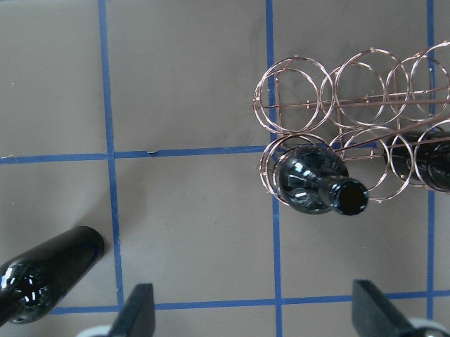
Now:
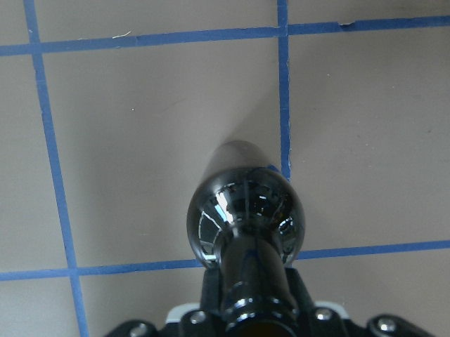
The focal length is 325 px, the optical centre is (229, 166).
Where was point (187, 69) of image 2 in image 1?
[49, 179]
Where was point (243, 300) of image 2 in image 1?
out of view
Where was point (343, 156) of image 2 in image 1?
[156, 238]
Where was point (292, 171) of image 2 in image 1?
[121, 247]
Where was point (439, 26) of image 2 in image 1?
[215, 154]
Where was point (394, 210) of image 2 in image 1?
[196, 277]
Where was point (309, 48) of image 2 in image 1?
[128, 166]
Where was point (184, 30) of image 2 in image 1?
[47, 154]
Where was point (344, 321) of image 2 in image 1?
on the gripper
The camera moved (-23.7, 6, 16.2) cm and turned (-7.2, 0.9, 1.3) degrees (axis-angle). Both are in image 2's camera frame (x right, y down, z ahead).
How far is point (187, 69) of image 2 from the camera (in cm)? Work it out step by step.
Same point in image 1: (49, 179)
Lens distortion: small
With the camera's turn undone = (49, 179) rotated by (7.2, -0.9, -1.3) degrees = (42, 142)
Parallax in x = 42 − 187 = -145 px
Pixels from centre = 42 − 229 = -187 px
Depth = (focal length × move right − pixels from centre × move ahead) ÷ parallax = (325 × (-23.7) − (-187) × 16.2) ÷ (-145) = (-7702.5 − (-3029.4)) ÷ (-145) = -4673.1 ÷ (-145) = 32.2 cm
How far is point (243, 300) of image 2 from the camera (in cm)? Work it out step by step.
Same point in image 1: out of view, so can't triangulate
Depth ≈ 11.2 cm
